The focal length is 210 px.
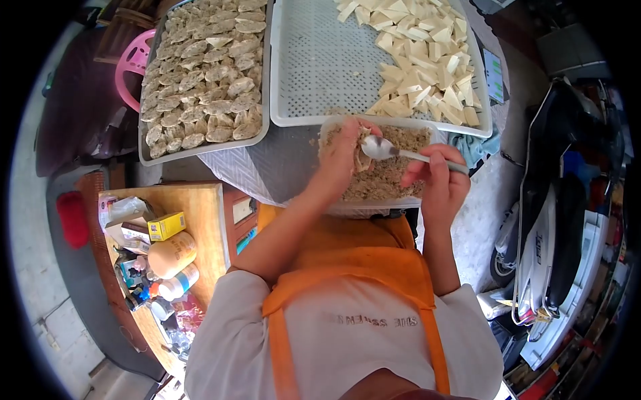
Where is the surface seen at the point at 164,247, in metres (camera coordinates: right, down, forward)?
(-0.416, 0.120, 0.424)

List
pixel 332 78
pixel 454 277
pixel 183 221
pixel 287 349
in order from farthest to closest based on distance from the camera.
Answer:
pixel 183 221 > pixel 332 78 > pixel 454 277 > pixel 287 349

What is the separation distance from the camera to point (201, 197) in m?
0.545

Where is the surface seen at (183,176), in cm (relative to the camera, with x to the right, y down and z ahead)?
(-84.5, -15.6, 107.1)

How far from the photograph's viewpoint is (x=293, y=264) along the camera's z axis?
12.22 inches

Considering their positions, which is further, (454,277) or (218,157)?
(218,157)

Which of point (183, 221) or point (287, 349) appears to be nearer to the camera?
point (287, 349)

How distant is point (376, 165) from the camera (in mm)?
361

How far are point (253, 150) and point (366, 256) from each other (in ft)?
0.936

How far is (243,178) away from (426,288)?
14.69 inches

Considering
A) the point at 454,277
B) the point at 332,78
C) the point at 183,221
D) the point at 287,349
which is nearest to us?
the point at 287,349

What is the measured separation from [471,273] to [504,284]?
34.1 centimetres

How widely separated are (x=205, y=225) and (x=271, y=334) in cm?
49.5

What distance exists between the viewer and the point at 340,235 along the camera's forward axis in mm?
383

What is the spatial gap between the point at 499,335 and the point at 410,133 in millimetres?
1566

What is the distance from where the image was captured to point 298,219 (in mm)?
277

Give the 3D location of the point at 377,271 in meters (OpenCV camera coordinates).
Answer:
(0.079, 0.100, 0.269)

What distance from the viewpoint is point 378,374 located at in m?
0.123

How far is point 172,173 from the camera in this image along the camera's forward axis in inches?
43.21

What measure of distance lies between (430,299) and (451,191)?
0.139 m

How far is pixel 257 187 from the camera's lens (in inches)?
15.60

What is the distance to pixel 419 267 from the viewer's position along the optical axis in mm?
259
